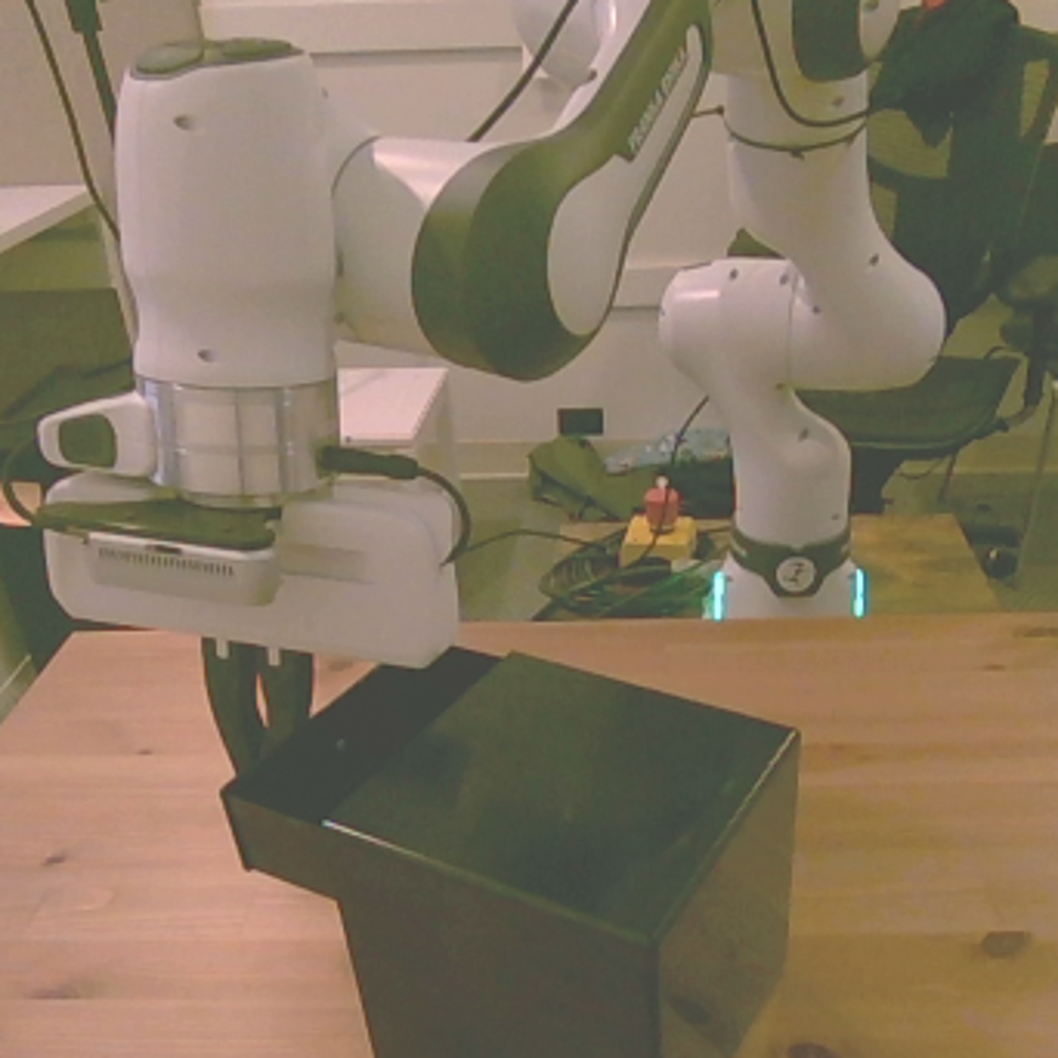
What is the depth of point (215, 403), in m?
0.500
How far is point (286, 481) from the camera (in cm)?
52.4
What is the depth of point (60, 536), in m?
0.568
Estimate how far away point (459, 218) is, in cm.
49.6
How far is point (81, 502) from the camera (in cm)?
56.0
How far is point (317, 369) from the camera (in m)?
0.520
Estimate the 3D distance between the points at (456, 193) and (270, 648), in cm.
22.3
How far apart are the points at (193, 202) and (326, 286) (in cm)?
6.4
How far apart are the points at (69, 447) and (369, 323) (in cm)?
14.4
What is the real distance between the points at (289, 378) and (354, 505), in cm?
5.9
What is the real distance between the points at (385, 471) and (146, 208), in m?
0.137
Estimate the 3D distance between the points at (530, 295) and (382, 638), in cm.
16.5
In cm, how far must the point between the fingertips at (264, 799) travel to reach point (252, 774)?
2.0
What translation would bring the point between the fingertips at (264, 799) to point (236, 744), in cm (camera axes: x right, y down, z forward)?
-0.7, -3.0, -2.4
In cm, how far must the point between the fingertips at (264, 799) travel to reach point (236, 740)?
4.0
